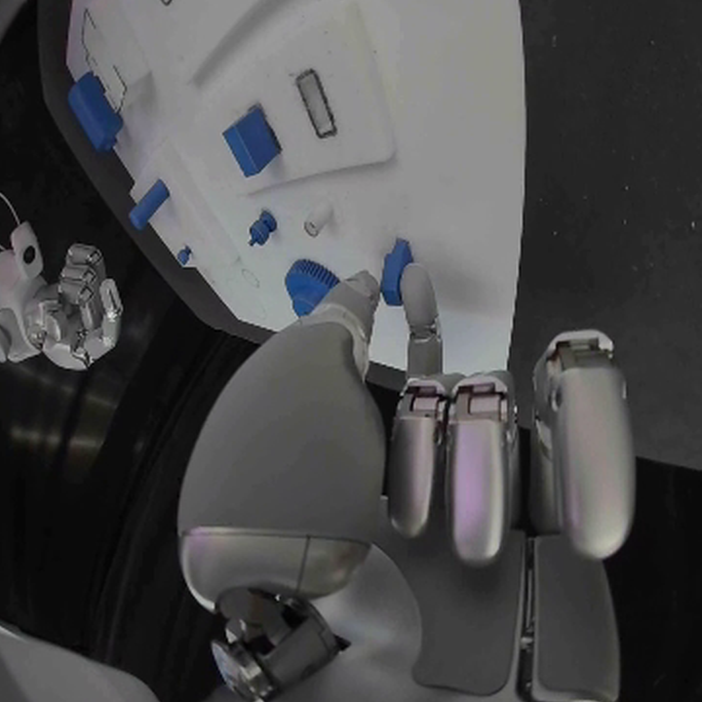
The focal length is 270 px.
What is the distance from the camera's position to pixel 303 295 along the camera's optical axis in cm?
20.0

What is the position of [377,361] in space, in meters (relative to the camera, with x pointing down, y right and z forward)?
(0.009, 0.026, 0.262)

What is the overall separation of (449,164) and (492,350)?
0.349 feet

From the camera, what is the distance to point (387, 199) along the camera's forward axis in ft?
0.393

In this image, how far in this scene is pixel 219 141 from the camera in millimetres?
129

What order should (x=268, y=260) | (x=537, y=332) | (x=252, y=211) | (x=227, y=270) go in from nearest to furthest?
(x=537, y=332)
(x=252, y=211)
(x=268, y=260)
(x=227, y=270)

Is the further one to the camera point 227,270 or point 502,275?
point 227,270

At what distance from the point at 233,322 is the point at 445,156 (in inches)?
17.17

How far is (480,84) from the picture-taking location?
0.063m

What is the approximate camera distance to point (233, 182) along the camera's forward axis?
15.3 cm

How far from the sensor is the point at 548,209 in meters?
0.082

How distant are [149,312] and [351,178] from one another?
1251 mm

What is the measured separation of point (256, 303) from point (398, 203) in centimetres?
23.7

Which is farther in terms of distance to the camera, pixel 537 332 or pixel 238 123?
pixel 537 332

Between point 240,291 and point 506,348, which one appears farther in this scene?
point 240,291

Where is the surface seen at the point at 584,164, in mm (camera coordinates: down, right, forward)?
(-55, 81, 62)

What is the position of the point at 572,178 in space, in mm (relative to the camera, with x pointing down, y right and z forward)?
(-52, 80, 68)

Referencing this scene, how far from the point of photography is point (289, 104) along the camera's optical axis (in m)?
0.095

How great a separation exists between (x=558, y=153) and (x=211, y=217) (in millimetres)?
242

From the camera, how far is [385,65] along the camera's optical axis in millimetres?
74

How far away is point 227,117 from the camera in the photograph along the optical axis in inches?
4.47

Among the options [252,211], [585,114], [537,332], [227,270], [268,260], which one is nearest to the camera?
[585,114]

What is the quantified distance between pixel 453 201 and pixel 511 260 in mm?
35
